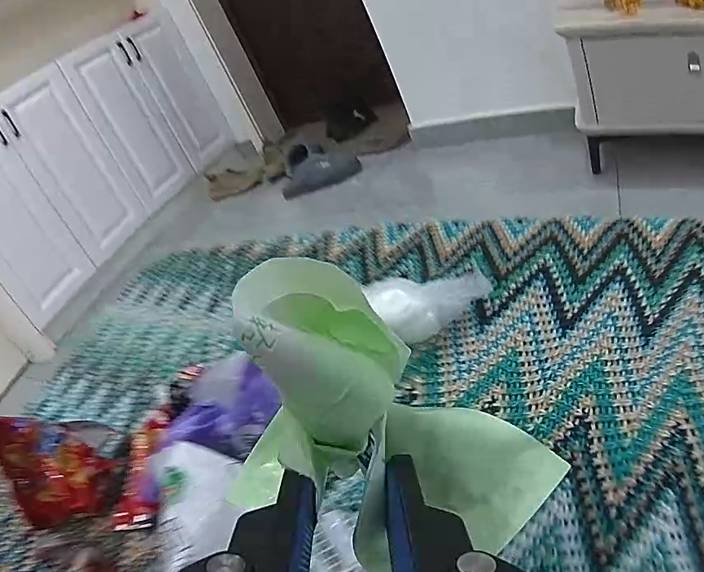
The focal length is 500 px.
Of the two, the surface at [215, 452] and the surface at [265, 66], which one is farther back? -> The surface at [265, 66]
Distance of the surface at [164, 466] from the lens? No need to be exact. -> 0.2 meters
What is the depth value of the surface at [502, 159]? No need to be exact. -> 1.5 meters
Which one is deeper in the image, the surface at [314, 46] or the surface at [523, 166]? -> The surface at [314, 46]
